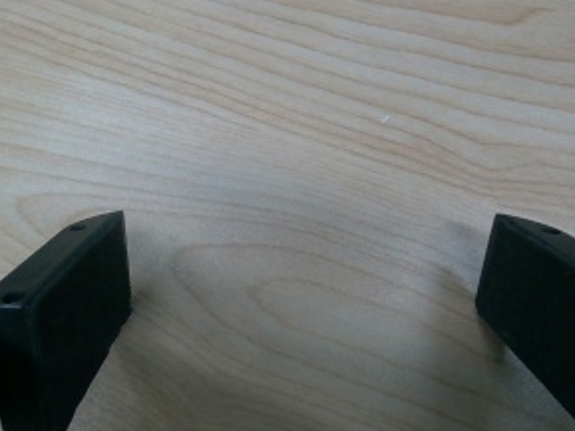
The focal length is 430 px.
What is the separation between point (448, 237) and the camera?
0.112 meters

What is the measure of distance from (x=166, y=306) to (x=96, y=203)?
0.035 m

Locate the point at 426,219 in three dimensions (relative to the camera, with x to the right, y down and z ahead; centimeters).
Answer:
(3.6, 0.1, 11.4)

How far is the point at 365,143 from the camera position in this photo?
124 mm

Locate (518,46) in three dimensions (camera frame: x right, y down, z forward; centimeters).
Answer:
(7.5, -5.5, 14.6)

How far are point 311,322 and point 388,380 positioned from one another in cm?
2.1

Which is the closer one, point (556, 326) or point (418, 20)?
point (556, 326)

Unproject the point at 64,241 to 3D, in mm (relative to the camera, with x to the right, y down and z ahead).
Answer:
(-39, 5, 73)

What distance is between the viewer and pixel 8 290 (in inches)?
2.32

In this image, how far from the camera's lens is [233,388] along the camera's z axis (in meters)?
0.092

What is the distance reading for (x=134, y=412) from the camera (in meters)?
0.089

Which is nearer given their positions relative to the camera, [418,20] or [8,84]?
[8,84]

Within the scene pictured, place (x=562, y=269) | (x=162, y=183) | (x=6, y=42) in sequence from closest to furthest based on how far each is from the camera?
(x=562, y=269), (x=162, y=183), (x=6, y=42)

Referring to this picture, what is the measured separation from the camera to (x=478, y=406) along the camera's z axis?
0.307ft

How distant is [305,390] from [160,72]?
4.01 inches

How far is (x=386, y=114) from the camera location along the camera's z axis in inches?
5.10

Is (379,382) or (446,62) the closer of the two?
(379,382)

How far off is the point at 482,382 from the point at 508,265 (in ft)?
0.097

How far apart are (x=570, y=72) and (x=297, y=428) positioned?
0.442ft

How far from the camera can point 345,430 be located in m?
0.090

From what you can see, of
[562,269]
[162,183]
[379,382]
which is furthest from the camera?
[162,183]

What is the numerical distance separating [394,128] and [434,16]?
0.171 ft

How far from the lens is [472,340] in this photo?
10.0cm
